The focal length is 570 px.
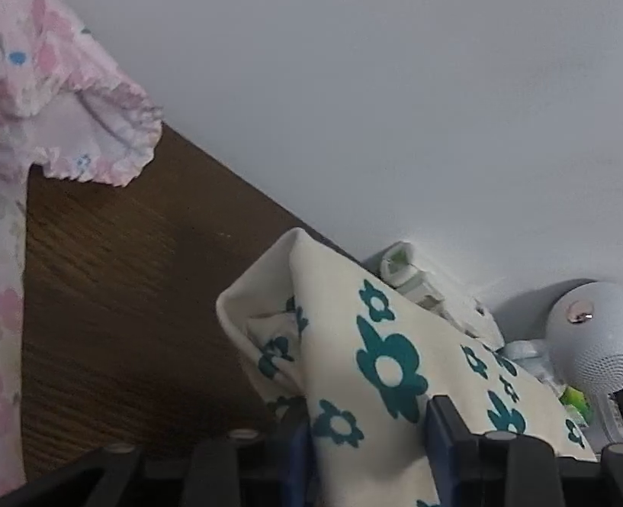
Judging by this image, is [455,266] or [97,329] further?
[455,266]

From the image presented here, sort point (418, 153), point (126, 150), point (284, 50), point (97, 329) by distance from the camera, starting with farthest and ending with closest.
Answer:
1. point (418, 153)
2. point (284, 50)
3. point (126, 150)
4. point (97, 329)

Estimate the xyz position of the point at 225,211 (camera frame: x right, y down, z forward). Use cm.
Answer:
(-4.0, -1.9, 25.9)

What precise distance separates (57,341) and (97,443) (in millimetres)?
33

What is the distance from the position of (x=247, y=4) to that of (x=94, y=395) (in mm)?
177

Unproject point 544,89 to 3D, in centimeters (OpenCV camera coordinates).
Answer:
(12.1, -8.8, 27.4)

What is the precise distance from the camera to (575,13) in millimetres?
240

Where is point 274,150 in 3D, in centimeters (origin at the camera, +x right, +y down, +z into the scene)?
(-2.0, -5.5, 30.0)

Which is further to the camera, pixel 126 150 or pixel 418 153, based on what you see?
pixel 418 153

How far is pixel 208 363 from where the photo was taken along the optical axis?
205 millimetres

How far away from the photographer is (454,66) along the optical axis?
266 mm

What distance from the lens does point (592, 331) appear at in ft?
1.16

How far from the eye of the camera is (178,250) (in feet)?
0.73

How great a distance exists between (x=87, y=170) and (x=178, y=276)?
57 millimetres

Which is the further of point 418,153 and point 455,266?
point 455,266

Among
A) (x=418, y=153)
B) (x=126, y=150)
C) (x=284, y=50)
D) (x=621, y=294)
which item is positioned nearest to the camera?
(x=126, y=150)

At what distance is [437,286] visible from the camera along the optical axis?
13.41 inches

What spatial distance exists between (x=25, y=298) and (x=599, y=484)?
158 mm

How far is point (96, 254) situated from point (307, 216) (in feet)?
0.55

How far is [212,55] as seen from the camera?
0.26 metres

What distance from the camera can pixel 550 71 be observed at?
0.874 feet

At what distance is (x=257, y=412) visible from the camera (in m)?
0.21

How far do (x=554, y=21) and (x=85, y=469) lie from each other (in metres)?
0.27
